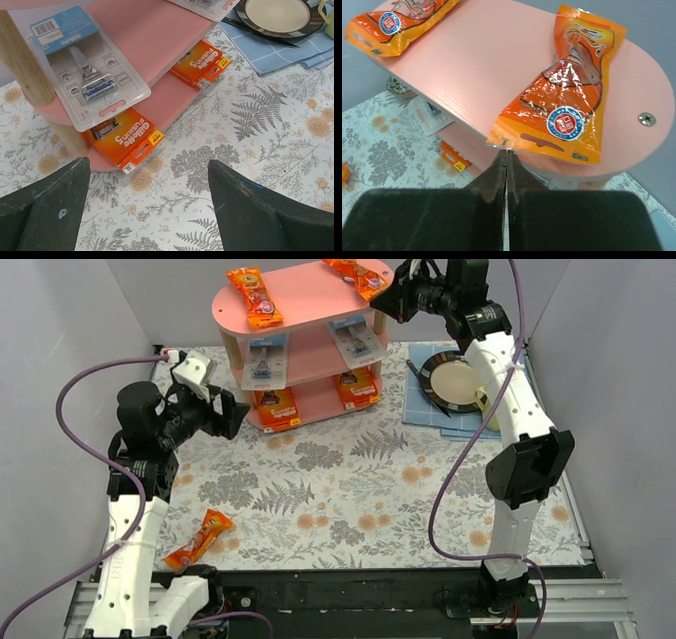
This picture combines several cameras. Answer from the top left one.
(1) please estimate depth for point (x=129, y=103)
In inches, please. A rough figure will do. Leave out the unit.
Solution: 13
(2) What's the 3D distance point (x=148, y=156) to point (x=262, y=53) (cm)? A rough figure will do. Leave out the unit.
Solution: 37
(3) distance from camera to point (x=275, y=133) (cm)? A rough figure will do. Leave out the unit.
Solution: 52
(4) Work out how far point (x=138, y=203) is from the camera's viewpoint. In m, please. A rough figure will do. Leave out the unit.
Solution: 0.45
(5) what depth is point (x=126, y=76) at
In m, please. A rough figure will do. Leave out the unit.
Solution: 0.34
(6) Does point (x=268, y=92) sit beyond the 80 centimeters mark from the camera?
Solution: no
